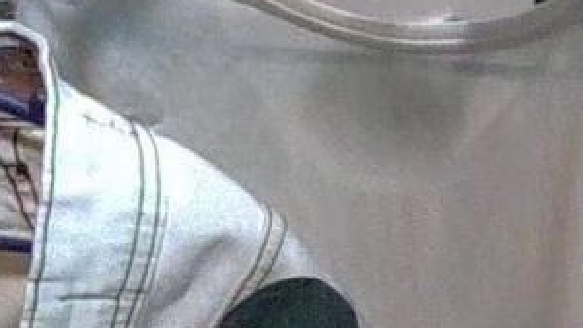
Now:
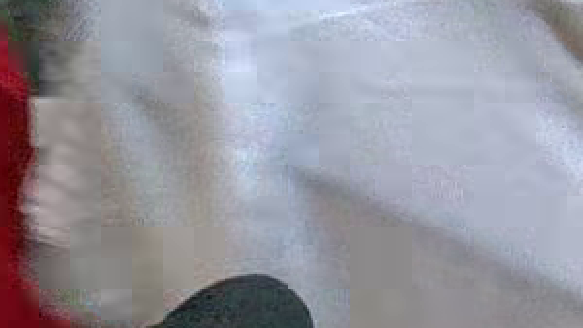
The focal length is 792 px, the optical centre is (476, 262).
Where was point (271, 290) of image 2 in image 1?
on the gripper
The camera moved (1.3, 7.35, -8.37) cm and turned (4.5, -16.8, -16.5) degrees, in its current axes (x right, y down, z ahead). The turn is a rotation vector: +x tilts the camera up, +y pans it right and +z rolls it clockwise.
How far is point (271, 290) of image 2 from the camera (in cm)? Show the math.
Match in image 1: it moves with the camera, so can't triangulate
Depth by eye ~ 9.4 cm
